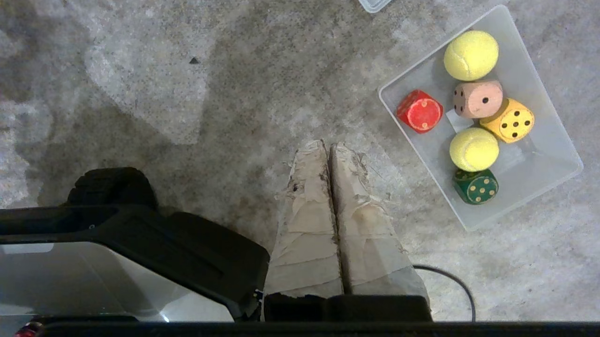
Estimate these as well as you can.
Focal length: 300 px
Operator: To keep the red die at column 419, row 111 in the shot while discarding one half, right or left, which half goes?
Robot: left
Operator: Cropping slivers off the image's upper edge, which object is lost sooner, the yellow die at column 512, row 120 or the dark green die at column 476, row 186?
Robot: the yellow die
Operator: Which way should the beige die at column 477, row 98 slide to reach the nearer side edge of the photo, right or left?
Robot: right
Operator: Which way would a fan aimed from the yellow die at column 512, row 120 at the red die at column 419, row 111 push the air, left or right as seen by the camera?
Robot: left
